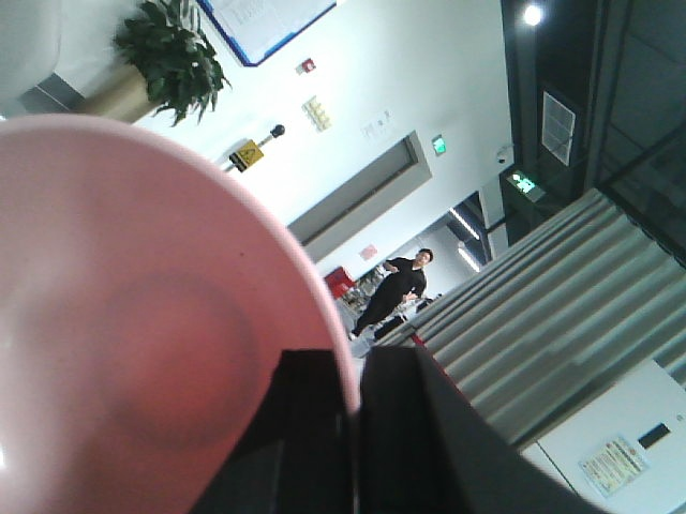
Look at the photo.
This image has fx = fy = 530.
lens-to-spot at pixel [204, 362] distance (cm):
15.5
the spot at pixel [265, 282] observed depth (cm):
13.7
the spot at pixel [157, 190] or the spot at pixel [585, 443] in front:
spot at pixel [157, 190]
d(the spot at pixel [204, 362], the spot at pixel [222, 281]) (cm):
2.7
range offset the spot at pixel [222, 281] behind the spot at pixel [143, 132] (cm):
3.8
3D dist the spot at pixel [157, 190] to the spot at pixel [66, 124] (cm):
2.6
